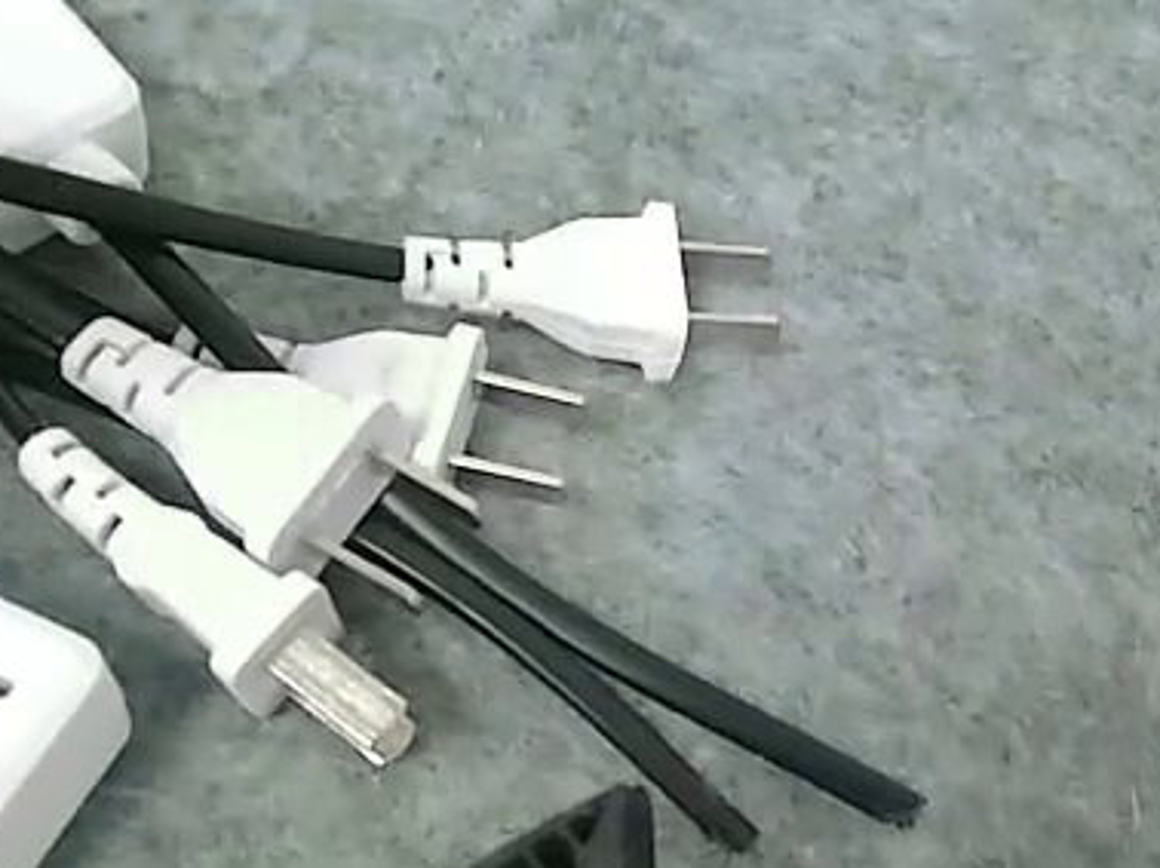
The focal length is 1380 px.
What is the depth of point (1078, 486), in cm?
20.7
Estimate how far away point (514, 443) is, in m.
0.188
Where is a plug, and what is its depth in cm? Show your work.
Pixel: (265, 627)
Edge pixels: (65, 430), (395, 759)
Span in pixels = sqrt((395 - 65)**2 + (759 - 430)**2) = 466 px
Real span ~ 5.5 cm
Distance from the camera = focal length * real span / span in pixels = 1380 * 5.5 / 466 = 16.3 cm
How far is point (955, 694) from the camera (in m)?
0.188
